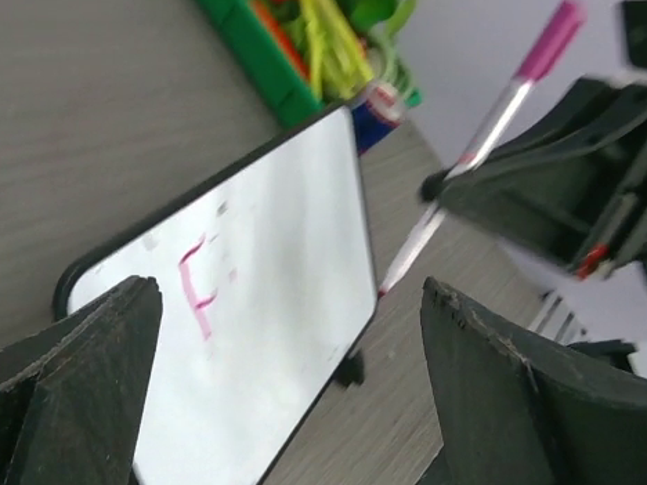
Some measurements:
### Is the spot at pixel column 408, row 89 more remote from the camera than the spot at pixel column 311, row 184?
Yes

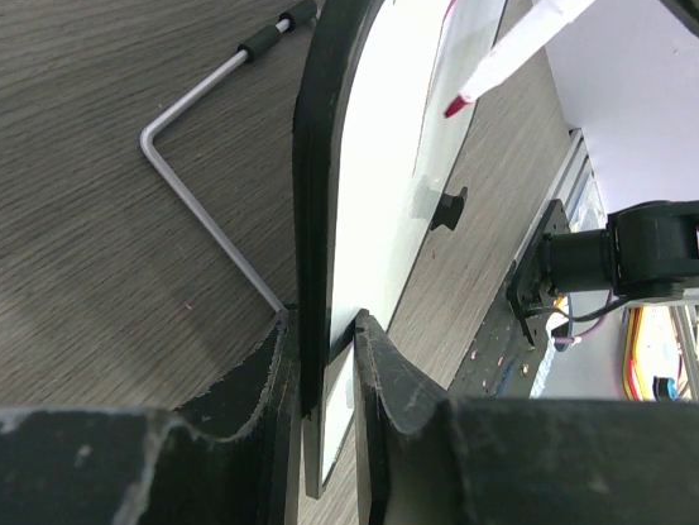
### Is the spot at pixel column 621, row 292 more remote from the camera than the spot at pixel column 63, row 304?
Yes

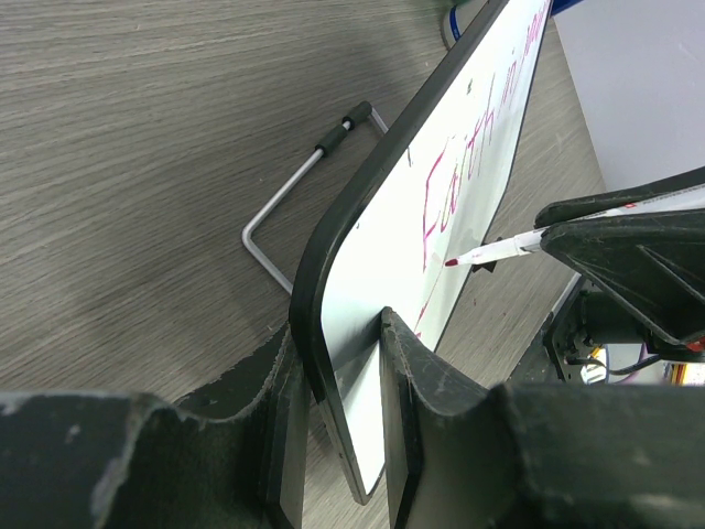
### Is the spot at pixel column 584, row 369 more remote from the camera than the spot at pixel column 351, row 435?
Yes

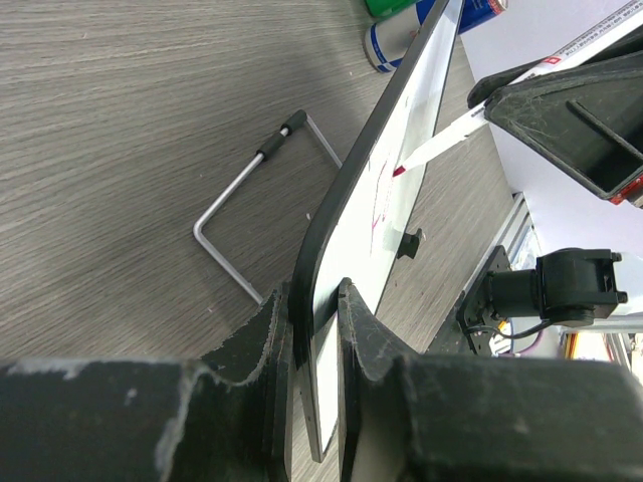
### Is the spot at pixel column 591, row 290 more remote from the camera than the spot at pixel column 314, row 137?
Yes

